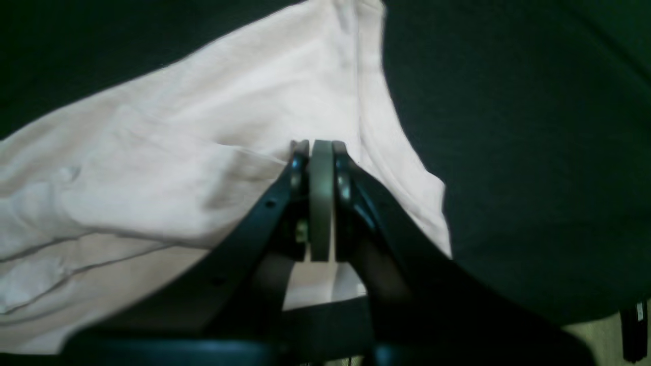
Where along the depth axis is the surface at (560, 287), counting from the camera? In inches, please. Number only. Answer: 6.8
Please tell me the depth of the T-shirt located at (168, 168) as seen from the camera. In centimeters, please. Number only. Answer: 21.4
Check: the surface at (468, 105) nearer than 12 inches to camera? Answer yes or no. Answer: Yes
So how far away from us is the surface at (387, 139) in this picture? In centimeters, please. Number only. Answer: 19.4
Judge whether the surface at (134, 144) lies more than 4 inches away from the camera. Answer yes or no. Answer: Yes
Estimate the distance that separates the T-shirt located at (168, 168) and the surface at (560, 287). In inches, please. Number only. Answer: 11.1
